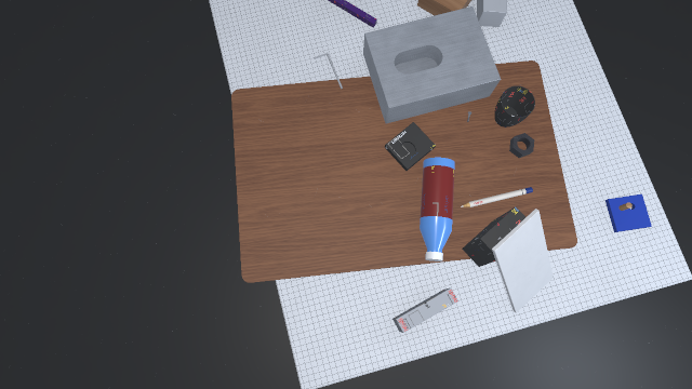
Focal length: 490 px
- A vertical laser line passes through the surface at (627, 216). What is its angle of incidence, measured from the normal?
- Approximately 1 degree.
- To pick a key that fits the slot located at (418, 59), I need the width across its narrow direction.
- Approximately 0.047 m.
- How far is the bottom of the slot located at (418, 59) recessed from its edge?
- Approximately 0.045 m.
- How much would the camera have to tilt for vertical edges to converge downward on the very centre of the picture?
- Approximately 13 degrees.
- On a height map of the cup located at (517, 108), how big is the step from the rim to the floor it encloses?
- Approximately 0.067 m.
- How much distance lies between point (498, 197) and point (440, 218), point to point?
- Approximately 0.136 m.
